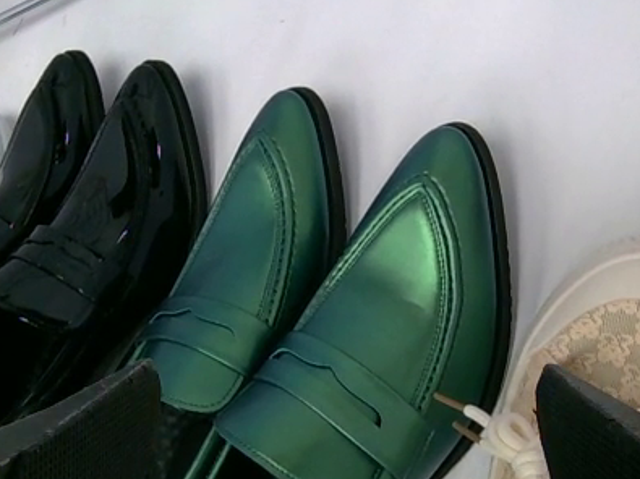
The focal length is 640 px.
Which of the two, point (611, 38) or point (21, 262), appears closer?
point (611, 38)

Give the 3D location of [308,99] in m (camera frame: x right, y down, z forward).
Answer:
(-0.006, -0.078, 0.367)

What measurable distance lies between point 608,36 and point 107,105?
1.216ft

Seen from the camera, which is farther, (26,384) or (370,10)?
(26,384)

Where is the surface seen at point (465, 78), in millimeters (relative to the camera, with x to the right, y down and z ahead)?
(83, -91, 363)

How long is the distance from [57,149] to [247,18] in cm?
16.5

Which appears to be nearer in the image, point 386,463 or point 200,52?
point 386,463

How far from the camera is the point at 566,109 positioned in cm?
32.9

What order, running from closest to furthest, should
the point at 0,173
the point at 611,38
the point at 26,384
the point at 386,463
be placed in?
the point at 386,463
the point at 611,38
the point at 26,384
the point at 0,173

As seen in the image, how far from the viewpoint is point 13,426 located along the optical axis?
101 mm

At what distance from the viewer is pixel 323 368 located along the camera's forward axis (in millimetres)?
289

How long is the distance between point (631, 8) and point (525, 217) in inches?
4.61

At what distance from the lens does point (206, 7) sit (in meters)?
0.484

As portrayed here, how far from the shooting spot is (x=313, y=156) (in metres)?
0.356

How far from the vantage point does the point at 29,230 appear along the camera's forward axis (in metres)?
0.453

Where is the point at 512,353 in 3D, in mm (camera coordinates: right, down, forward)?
(98, 58, 313)

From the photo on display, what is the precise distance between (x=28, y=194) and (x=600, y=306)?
385mm

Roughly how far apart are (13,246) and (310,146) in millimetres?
229

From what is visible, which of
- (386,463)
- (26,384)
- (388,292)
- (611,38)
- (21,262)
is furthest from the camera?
(26,384)

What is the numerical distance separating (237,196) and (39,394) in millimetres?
206

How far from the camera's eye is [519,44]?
1.148ft

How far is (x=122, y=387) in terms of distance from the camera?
0.122 m

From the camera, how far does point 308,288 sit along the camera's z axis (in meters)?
0.342
